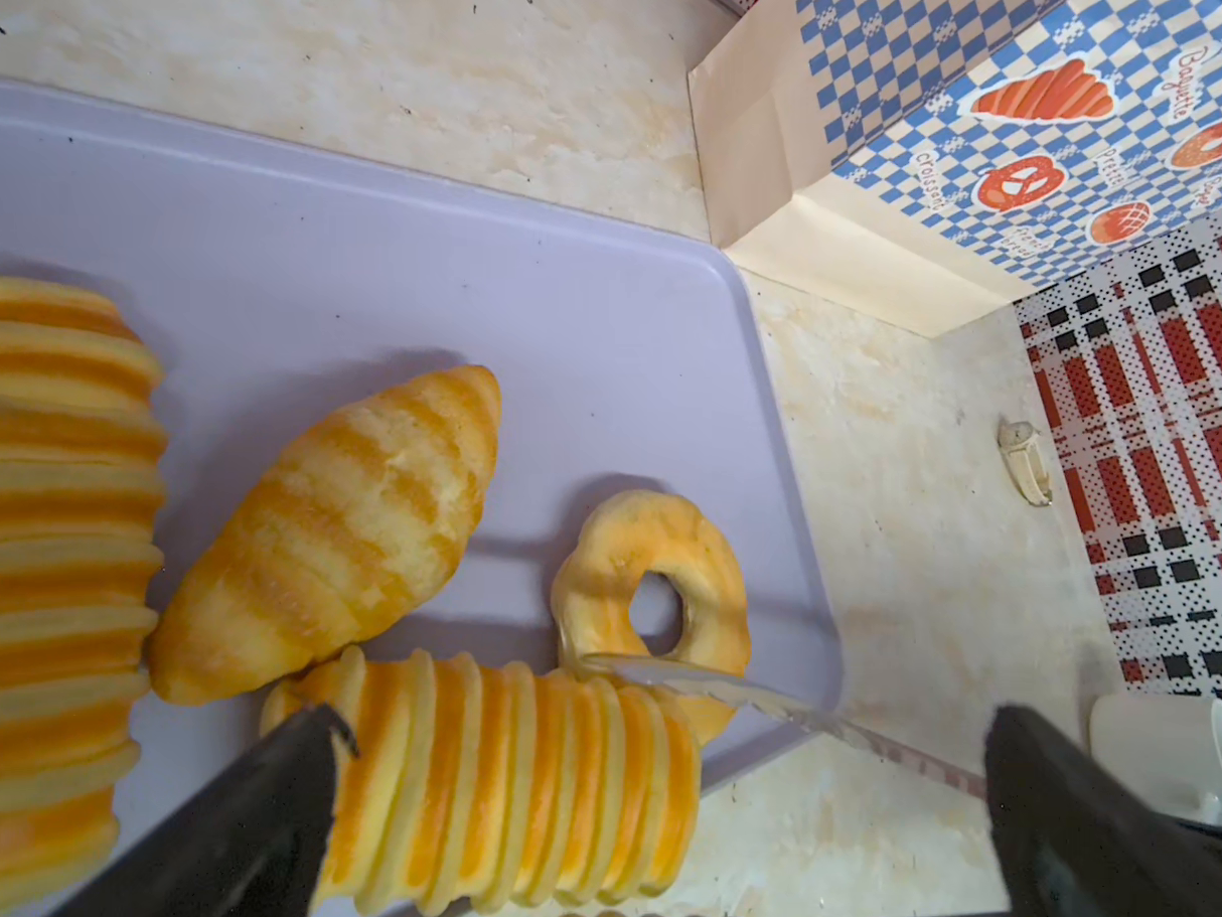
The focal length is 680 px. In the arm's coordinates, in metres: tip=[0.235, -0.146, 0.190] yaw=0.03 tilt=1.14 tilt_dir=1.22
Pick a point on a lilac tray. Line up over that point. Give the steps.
Lilac tray: pixel (301, 274)
Where the gripper would land: (295, 779)
Gap right in the image ≈ -0.039 m
Gap up in the image ≈ 0.163 m
Image right, in the arm's axes = (cos(yaw), sin(yaw)) = (cos(0.03), sin(0.03)) = (1.000, 0.030)
Image up, in the arm's axes = (-sin(yaw), cos(yaw)) = (-0.030, 1.000)
Move = gap right × image right + gap up × image up = -0.039 × (1.000, 0.030) + 0.163 × (-0.030, 1.000) = (-0.044, 0.162) m
Target = tip + move = (0.235, -0.146) + (-0.044, 0.162) = (0.191, 0.016) m
Distance to move = √((-0.044)² + 0.162²) = 0.168 m
Lined up to begin with (within 0.02 m)? 0.168 ≥ 0.02, so no
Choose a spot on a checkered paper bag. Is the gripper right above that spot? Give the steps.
Checkered paper bag: pixel (993, 94)
Where the gripper would land: (295, 779)
Gap right in the image ≈ 0.209 m
Gap up in the image ≈ 0.276 m
Image right, in the arm's axes = (cos(yaw), sin(yaw)) = (cos(0.03), sin(0.03)) = (1.000, 0.030)
Image up, in the arm's axes = (-sin(yaw), cos(yaw)) = (-0.030, 1.000)
Move = gap right × image right + gap up × image up = 0.209 × (1.000, 0.030) + 0.276 × (-0.030, 1.000) = (0.201, 0.282) m
Target = tip + move = (0.235, -0.146) + (0.201, 0.282) = (0.436, 0.136) m
Distance to move = √(0.201² + 0.282²) = 0.346 m
Lined up (within 0.02 m)? 0.346 ≥ 0.02, so no
